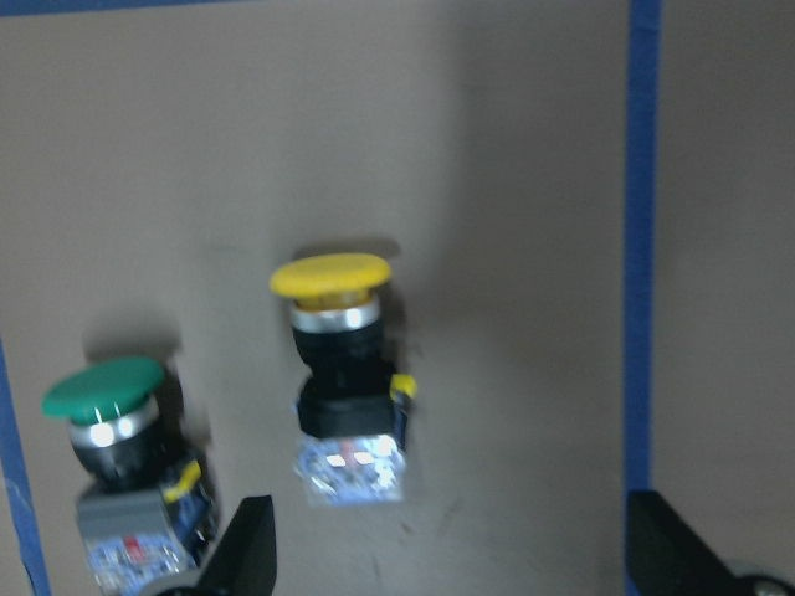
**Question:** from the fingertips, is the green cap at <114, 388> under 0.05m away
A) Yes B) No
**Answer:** B

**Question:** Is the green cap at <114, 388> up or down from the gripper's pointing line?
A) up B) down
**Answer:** A

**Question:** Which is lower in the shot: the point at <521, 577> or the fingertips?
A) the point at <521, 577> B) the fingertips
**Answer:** A

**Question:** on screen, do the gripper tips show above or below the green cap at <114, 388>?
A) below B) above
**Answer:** A

